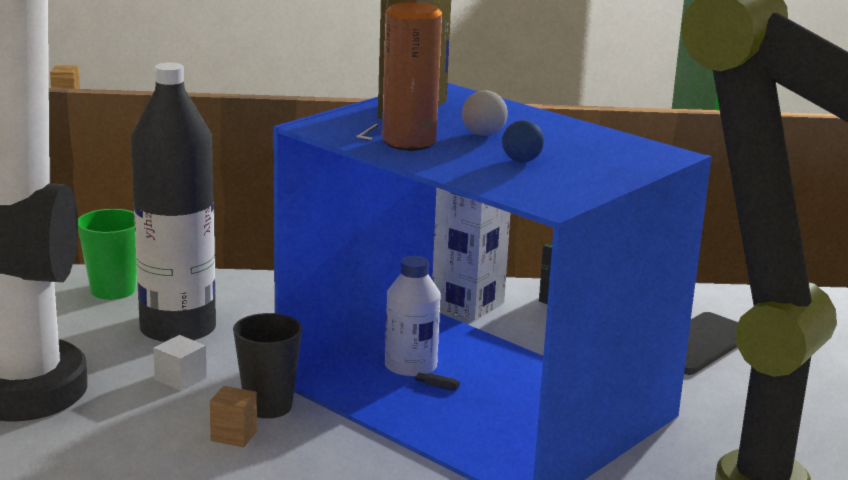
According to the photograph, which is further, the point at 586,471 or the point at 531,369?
the point at 531,369

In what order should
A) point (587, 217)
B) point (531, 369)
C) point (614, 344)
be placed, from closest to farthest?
point (587, 217), point (614, 344), point (531, 369)

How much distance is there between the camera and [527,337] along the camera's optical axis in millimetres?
1614

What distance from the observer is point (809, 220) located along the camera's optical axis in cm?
212.2

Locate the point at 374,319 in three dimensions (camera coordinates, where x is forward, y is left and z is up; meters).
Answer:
(1.583, 0.057, -0.091)

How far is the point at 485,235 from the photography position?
161.6cm

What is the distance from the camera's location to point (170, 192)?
1.497 metres

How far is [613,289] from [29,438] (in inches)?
23.33

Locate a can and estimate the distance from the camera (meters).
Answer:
(411,75), 1.293 meters

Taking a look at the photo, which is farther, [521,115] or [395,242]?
[395,242]

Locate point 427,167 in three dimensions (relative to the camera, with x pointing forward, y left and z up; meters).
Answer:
(1.285, -0.003, 0.067)

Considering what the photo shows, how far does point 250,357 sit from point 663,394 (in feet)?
1.387

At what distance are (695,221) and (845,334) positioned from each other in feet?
1.316

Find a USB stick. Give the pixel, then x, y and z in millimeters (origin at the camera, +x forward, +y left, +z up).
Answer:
[438,381], at (1478, -16, -151)

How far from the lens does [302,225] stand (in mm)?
1444

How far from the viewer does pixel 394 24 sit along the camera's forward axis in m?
1.281

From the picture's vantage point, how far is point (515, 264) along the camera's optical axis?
214.5 centimetres

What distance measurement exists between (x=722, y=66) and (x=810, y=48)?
0.074 meters

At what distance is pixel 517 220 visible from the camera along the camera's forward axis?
2.117 meters
